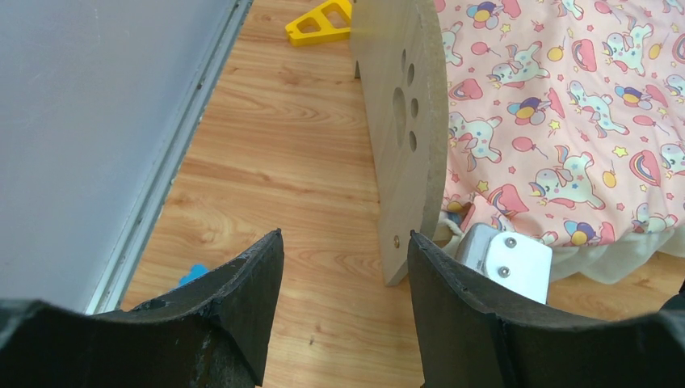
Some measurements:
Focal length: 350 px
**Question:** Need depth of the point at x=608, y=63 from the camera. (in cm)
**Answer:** 34.5 centimetres

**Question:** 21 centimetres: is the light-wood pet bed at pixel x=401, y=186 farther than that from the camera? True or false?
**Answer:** True

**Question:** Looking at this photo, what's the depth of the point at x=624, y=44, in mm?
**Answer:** 345 millimetres

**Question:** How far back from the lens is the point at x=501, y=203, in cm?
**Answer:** 29.7 centimetres

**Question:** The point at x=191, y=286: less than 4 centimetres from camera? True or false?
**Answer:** False

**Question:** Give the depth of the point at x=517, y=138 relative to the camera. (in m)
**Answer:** 0.310 metres

